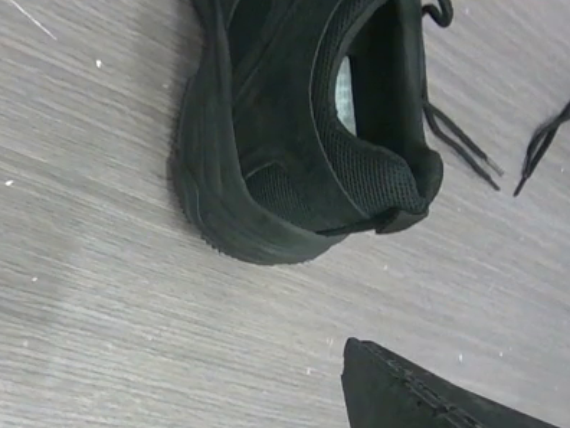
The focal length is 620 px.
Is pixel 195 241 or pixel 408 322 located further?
pixel 408 322

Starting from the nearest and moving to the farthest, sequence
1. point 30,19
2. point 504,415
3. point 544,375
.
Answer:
point 504,415
point 30,19
point 544,375

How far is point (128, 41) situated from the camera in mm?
304

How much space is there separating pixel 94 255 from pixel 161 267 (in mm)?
38

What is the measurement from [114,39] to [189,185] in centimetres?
7.9

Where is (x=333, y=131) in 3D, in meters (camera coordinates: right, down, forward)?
(0.017, -0.031, 0.253)

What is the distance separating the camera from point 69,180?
0.284 metres

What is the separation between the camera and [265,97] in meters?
0.270

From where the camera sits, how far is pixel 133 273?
0.304 m

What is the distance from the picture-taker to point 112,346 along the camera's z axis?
29.7cm

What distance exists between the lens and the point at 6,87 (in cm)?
26.7

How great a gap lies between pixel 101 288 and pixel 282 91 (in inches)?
4.97

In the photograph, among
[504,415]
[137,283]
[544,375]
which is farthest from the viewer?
[544,375]

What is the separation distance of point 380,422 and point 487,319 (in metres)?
0.374

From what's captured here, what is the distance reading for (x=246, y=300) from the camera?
1.135 feet

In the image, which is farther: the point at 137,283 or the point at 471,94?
the point at 471,94

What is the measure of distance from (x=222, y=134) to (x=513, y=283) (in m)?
0.300

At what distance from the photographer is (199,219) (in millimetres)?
303

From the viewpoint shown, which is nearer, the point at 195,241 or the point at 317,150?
the point at 317,150

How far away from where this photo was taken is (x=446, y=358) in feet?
1.473

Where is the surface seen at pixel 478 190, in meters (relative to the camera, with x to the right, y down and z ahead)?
(0.132, -0.015, 0.468)

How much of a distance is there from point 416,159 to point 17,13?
0.606 feet

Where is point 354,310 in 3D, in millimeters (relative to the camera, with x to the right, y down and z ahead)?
(42, 60, 396)
